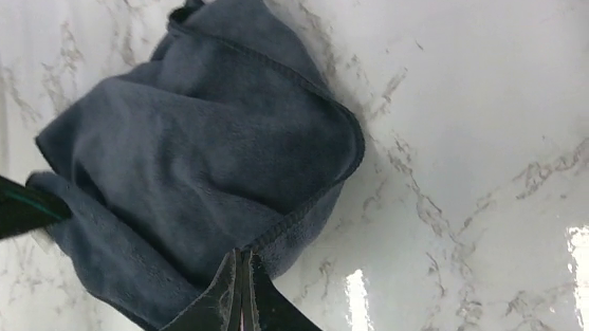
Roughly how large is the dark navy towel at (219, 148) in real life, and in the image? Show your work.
Actual size ≈ 20.5 cm
Opposite edges: (79, 277), (313, 63)
Size in the image = √((313 - 79)² + (277 - 63)²) = 317 px
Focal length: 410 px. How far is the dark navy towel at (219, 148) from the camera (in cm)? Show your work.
Depth = focal length × actual size / size in the image = 410 × 20.5 / 317 = 26.5 cm
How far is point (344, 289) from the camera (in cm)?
24.9
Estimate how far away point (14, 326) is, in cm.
46.3
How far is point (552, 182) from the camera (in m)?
0.190
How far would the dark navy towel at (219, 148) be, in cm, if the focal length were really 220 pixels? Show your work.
Depth = focal length × actual size / size in the image = 220 × 20.5 / 317 = 14.2 cm
